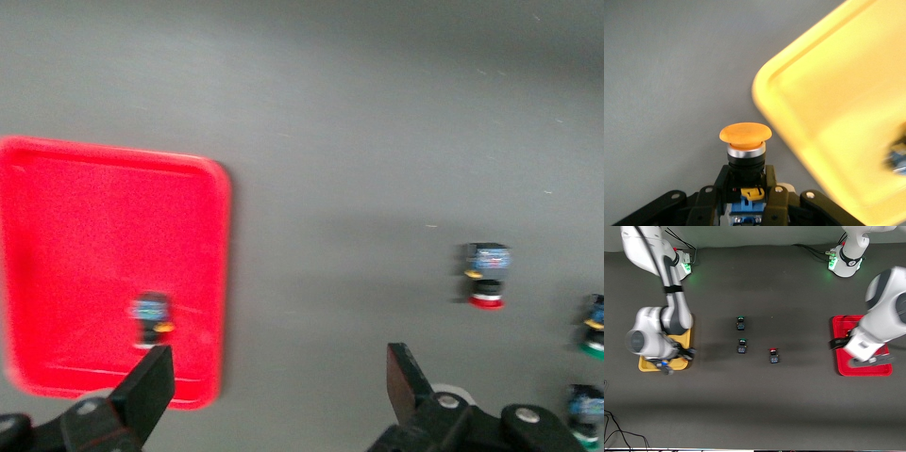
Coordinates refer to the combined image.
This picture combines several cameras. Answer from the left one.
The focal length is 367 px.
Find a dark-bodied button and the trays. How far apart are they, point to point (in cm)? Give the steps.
Dark-bodied button: at (150, 316), depth ≈ 44.5 cm
Trays: at (117, 254), depth ≈ 45.7 cm
Gap in the image plane ≈ 8.9 cm
Depth gap = 45.7 - 44.5 = 1.2 cm
Distance = sqrt(gap in the image plane^2 + depth gap^2) = sqrt(8.9^2 + 1.2^2) = 9.0 cm
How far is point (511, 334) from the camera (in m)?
0.480
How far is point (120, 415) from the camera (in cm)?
11.1
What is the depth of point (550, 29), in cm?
39.1
